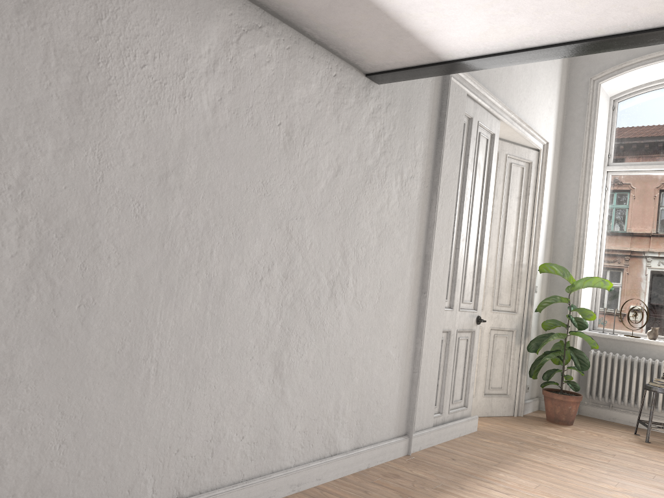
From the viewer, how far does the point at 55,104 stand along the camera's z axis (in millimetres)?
2038

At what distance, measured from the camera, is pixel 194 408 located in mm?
2619

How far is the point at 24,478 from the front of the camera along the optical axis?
203cm

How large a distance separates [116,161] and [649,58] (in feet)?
20.0

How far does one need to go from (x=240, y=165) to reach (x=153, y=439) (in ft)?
4.25

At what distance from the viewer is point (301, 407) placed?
322 centimetres

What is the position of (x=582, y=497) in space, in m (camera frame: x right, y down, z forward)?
(1.60, 1.55, 3.66)

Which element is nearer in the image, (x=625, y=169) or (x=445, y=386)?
(x=445, y=386)

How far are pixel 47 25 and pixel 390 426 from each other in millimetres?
3153

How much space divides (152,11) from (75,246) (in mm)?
1000

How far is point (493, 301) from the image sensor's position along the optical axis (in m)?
5.84

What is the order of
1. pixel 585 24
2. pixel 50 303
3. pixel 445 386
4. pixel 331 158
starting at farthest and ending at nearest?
pixel 445 386
pixel 331 158
pixel 585 24
pixel 50 303

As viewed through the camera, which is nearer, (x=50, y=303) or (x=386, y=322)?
(x=50, y=303)

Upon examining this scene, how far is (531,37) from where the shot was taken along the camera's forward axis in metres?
2.78

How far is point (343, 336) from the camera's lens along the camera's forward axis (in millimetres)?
3502

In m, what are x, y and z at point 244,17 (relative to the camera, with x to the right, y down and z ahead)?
(-0.41, -1.11, 2.71)

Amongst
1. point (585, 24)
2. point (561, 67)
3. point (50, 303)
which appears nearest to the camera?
point (50, 303)

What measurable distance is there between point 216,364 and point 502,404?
4.06 m

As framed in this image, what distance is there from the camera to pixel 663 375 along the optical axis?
18.5ft

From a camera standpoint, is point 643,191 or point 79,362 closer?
point 79,362

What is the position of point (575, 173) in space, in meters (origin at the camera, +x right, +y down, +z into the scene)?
(2.78, -0.92, 6.56)

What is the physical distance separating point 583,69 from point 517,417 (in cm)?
400

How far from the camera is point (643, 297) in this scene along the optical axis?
6463 mm
